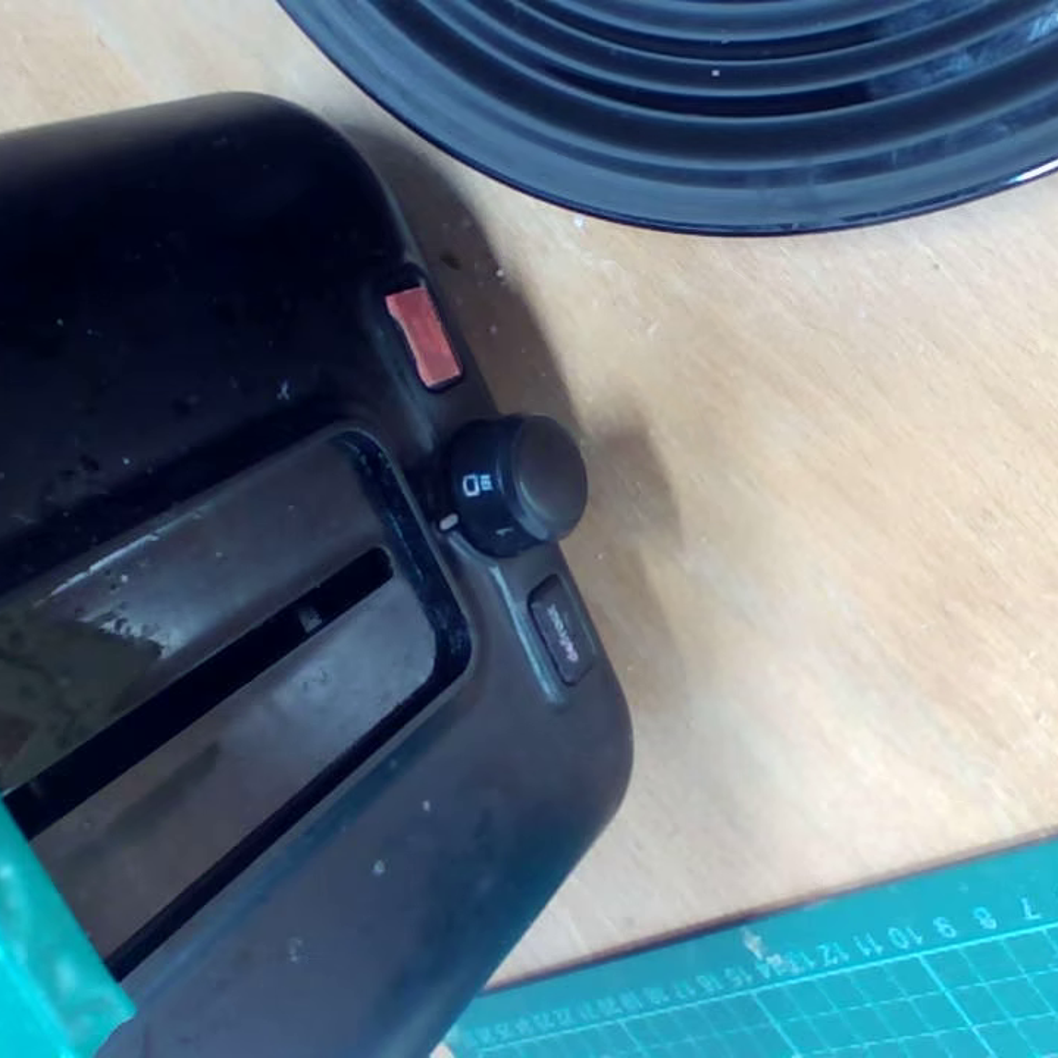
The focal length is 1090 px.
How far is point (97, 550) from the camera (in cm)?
20.7
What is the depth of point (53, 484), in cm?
20.4
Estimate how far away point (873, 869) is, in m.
0.352
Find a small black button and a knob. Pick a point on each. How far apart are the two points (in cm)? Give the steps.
Small black button: pixel (563, 626), depth ≈ 30.9 cm
Knob: pixel (516, 465), depth ≈ 27.6 cm
Offset across the image ≈ 4.5 cm
Depth offset = 30.9 - 27.6 = 3.3 cm
Straight-line distance = √(offset across the image² + depth offset²) = √(4.5² + 3.3²) = 5.6 cm
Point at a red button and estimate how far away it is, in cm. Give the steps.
Location: (412, 306)
Edges: (403, 289), (448, 384)
Apparent size = √((448 - 403)² + (384 - 289)²) = 105 px
Actual size ≈ 2.6 cm
Distance = focal length · actual size / apparent size = 1090 · 2.6 / 105 = 27.0 cm
